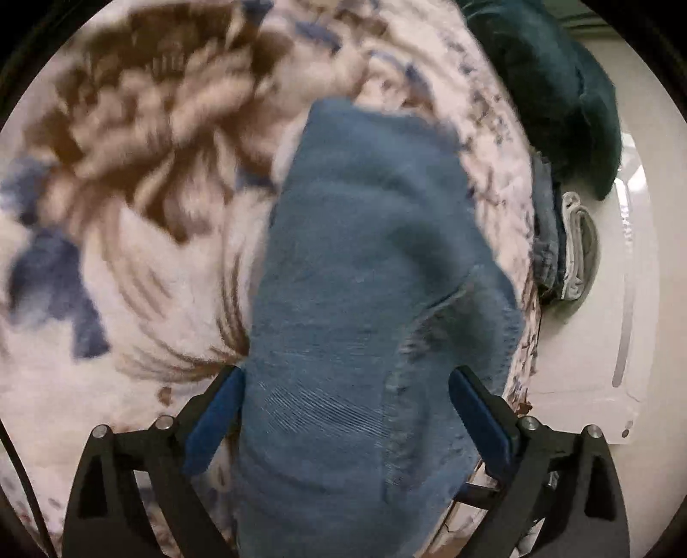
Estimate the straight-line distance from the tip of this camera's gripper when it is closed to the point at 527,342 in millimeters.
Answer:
529

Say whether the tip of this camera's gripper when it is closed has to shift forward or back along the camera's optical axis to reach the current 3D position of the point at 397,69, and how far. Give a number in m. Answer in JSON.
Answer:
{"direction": "forward", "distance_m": 0.029}

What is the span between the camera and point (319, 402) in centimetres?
9.5

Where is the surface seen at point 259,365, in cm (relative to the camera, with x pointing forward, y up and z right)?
(10.1, -3.0, -3.4)

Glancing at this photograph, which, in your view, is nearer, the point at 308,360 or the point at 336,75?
the point at 308,360

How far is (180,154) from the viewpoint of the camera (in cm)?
8.3

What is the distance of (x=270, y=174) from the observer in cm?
11.1

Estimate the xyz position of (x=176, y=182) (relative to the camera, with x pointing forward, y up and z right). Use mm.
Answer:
(84, 43, -67)

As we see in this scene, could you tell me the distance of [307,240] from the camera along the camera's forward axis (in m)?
0.101

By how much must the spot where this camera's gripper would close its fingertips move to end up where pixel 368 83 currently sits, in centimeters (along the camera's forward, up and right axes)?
(1.2, 17.8, 1.7)

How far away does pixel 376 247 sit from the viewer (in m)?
0.104

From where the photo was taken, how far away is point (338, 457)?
9.3cm

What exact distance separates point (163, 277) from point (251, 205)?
1.92 inches

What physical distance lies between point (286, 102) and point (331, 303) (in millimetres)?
106

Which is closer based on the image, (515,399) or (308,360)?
(308,360)

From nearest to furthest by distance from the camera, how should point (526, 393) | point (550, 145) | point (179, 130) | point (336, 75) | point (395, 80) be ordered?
point (179, 130), point (336, 75), point (395, 80), point (550, 145), point (526, 393)

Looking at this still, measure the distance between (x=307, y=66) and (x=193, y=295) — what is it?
140 mm

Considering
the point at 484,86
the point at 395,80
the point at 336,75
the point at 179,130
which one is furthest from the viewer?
the point at 484,86

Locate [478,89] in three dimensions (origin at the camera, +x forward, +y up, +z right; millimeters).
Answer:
(270, 299, 199)

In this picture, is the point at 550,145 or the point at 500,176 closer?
the point at 500,176

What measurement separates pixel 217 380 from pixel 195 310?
29 mm

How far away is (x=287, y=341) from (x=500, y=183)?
0.346 metres

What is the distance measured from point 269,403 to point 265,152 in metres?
0.110

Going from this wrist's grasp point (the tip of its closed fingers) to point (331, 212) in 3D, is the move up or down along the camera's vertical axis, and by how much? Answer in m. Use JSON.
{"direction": "up", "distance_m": 0.065}

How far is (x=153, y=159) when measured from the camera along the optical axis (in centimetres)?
7.6

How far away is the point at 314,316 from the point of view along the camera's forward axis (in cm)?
10.0

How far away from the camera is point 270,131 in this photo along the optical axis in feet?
0.351
